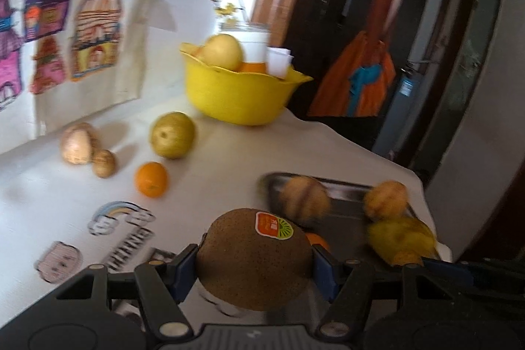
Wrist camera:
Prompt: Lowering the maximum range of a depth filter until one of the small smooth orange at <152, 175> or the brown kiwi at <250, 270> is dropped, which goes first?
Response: the small smooth orange

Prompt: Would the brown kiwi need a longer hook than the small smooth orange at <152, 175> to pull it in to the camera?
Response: no

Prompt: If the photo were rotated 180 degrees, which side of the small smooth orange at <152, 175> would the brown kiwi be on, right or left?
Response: left

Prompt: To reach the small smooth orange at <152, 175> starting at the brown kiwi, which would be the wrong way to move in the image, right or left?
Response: right

